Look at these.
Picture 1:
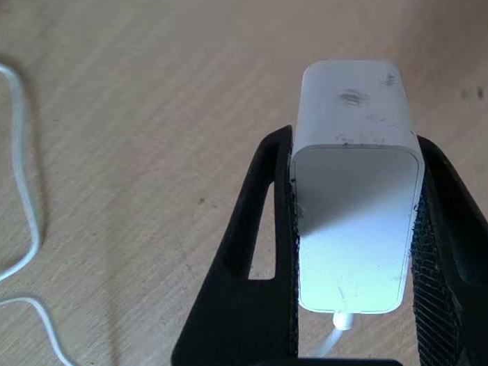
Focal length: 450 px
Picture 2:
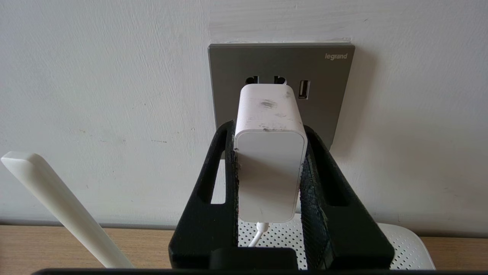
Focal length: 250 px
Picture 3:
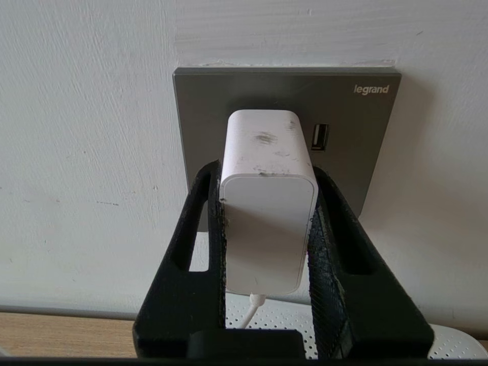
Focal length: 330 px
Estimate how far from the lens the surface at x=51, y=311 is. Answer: The surface at x=51, y=311 sits about 24.7cm away.
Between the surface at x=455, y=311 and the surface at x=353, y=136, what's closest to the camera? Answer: the surface at x=353, y=136
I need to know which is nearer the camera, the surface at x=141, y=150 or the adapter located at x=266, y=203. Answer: The adapter located at x=266, y=203, I think.
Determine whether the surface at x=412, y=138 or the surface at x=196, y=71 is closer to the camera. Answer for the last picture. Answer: It's the surface at x=196, y=71.
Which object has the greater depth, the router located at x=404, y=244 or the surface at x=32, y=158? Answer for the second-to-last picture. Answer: The router located at x=404, y=244, by depth.
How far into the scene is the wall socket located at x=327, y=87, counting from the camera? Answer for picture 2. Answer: 15.2cm from the camera.
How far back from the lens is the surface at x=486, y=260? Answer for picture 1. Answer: The surface at x=486, y=260 sits about 7.9cm away.
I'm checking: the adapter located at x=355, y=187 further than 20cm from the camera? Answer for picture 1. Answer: no
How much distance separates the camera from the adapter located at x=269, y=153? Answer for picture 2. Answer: It's 10.3cm away.
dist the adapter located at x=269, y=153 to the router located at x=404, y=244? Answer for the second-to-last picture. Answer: Just about 18.1cm.
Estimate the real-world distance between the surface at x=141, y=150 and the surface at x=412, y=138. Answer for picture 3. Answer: Around 12.1cm, point to point.
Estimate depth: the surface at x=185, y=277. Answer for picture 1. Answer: Approximately 23.0cm.
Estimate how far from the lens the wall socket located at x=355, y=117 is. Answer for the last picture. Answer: Estimated at 13.0cm.
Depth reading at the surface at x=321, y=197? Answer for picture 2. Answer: Roughly 8.1cm from the viewpoint.
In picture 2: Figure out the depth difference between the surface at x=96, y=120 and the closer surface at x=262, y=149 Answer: 8.3cm farther.
